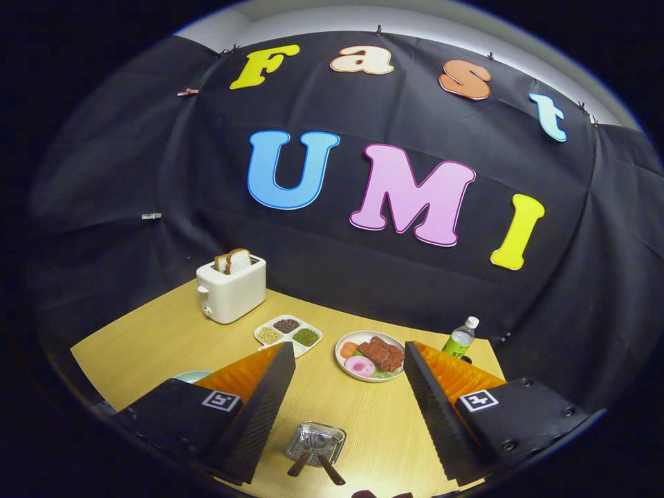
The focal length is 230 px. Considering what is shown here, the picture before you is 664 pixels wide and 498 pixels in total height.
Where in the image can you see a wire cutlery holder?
(316, 443)

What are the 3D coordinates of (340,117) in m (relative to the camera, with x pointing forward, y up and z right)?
(0.533, 0.420, 0.013)

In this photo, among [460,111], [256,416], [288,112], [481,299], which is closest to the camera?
[256,416]

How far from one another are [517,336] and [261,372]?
39.79 inches

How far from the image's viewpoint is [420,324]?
27.24 inches

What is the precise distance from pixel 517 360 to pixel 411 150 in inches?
38.67

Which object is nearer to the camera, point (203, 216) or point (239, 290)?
point (239, 290)

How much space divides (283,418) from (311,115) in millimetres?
838

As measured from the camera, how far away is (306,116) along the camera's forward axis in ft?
1.81

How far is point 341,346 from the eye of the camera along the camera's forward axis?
536mm

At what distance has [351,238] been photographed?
25.79 inches

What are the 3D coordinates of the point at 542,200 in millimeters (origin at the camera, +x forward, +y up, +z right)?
(462, 190, 650)

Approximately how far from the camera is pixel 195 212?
803 mm

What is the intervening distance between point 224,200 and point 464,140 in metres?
0.79

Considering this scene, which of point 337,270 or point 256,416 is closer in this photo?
point 256,416

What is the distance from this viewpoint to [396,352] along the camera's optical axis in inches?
19.65

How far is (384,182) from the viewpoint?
573mm

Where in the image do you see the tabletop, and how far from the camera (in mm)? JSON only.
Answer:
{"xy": [362, 415], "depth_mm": 325}

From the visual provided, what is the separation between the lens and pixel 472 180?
509 millimetres
